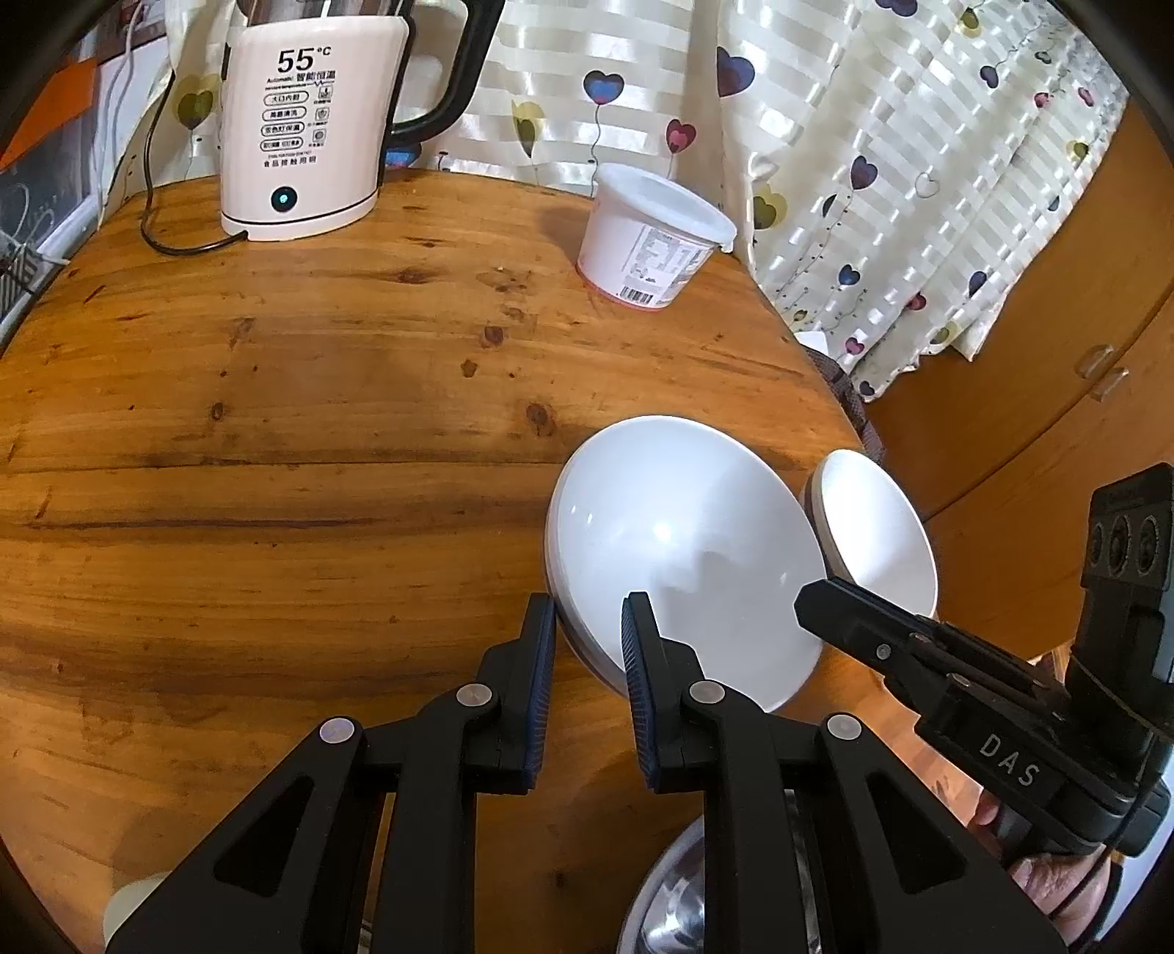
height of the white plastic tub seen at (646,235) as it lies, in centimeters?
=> I'd say 8.9 cm.
